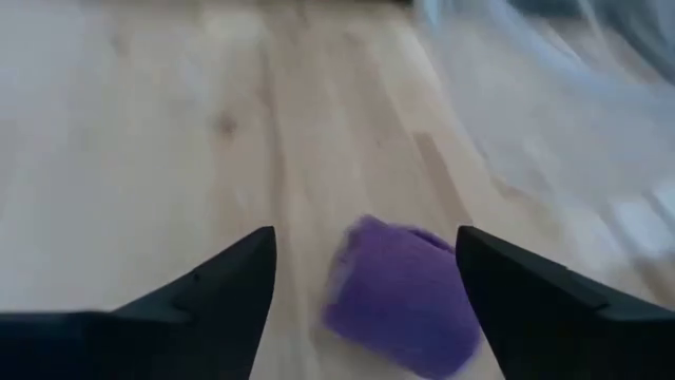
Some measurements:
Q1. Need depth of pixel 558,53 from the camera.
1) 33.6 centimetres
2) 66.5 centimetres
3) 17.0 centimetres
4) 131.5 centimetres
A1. 1

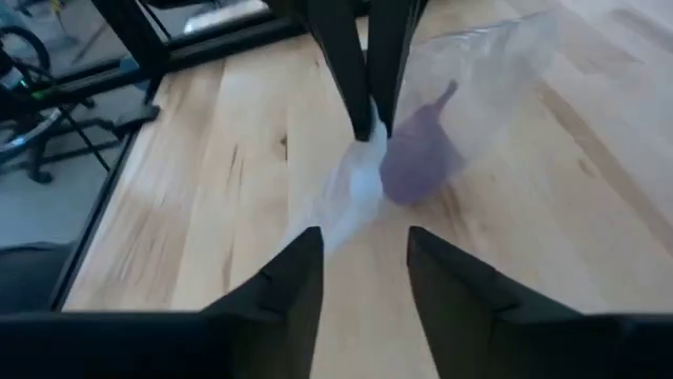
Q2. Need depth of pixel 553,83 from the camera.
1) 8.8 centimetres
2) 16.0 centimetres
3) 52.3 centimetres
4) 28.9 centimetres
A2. 4

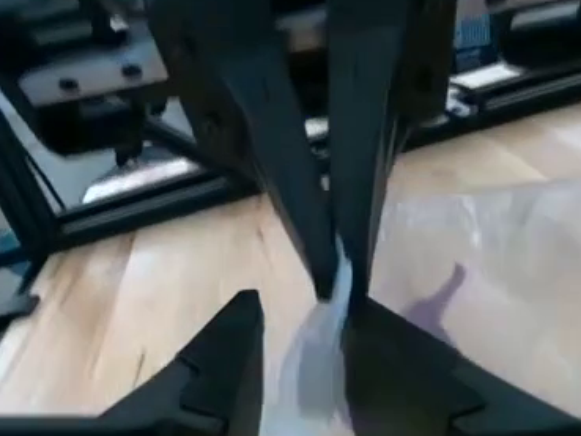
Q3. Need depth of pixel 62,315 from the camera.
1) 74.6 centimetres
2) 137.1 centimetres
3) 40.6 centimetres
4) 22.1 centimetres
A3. 3

